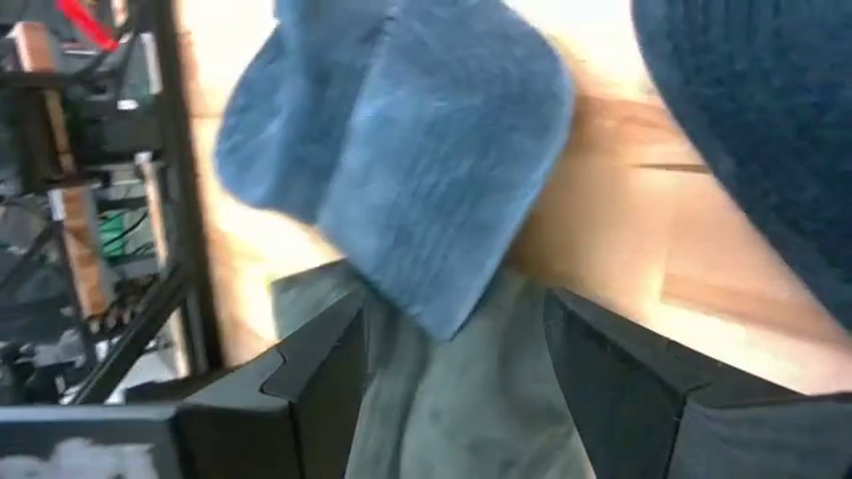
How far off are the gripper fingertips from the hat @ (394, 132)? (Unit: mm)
69mm

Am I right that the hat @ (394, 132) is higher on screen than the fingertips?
yes

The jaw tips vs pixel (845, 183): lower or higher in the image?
lower

